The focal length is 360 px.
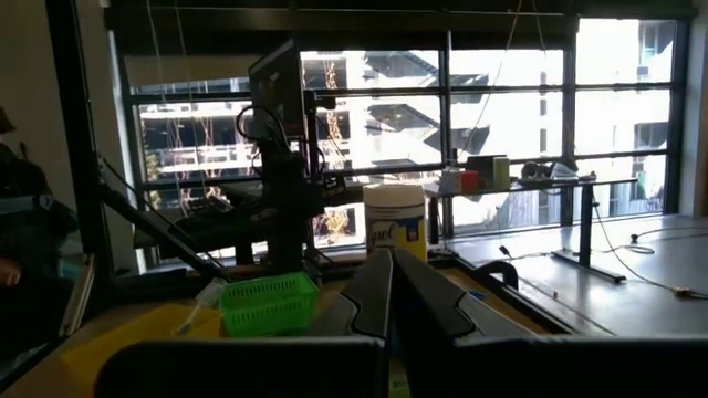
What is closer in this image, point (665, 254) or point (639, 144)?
point (665, 254)

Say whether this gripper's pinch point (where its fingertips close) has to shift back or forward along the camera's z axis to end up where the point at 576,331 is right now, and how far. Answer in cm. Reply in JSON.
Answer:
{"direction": "forward", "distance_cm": 37.2}

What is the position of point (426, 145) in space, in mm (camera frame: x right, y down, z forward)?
(670, -543, 3629)

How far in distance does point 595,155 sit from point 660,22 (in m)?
1.551

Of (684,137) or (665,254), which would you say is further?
(684,137)

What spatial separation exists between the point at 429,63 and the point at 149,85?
2.557 m

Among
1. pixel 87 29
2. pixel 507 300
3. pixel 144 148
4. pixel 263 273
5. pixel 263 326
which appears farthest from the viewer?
pixel 144 148

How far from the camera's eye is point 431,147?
3.641 metres

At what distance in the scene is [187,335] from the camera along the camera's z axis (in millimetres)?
464

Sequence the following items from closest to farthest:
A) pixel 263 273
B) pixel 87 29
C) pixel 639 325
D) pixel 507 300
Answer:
pixel 507 300
pixel 263 273
pixel 639 325
pixel 87 29

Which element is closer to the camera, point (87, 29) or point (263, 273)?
point (263, 273)

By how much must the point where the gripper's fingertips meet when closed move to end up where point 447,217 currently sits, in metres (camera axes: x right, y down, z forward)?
(0.863, 0.163, 3.481)

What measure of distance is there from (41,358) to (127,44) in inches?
126.82

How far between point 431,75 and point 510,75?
2.743 ft

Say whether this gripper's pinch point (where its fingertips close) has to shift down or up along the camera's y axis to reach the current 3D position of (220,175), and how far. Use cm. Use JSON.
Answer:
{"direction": "up", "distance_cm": 23.6}

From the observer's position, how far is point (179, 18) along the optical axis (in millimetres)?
2969

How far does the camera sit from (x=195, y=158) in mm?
3214

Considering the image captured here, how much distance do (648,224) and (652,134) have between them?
1029 mm

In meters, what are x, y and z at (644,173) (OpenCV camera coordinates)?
(3.190, -0.293, 3.988)

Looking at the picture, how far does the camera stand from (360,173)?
3554mm

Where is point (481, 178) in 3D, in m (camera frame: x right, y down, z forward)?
(0.860, -0.145, 2.534)

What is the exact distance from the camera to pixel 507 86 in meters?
3.668

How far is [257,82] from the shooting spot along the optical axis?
1440 millimetres

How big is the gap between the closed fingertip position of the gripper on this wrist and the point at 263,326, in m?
0.496

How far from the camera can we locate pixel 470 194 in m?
2.429

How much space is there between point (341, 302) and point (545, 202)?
4143mm

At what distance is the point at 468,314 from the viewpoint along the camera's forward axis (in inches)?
2.57
